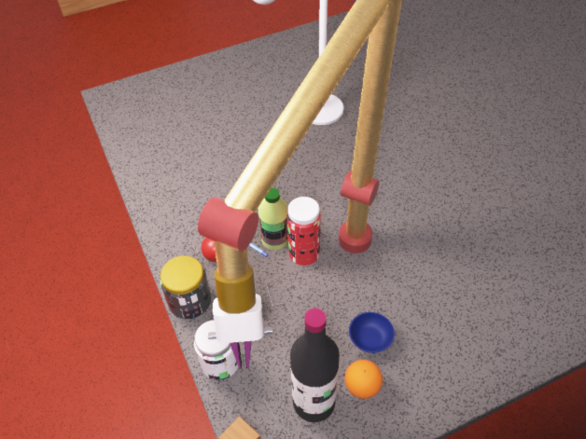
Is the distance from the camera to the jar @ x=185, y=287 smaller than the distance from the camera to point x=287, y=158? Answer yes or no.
No.
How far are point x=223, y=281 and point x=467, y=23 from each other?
134 centimetres.
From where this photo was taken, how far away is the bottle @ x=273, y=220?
121 centimetres.
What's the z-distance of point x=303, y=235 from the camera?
117 centimetres.
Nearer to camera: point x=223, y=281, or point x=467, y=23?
Point x=223, y=281.
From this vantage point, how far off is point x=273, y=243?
127 centimetres.
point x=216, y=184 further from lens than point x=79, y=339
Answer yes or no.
No.
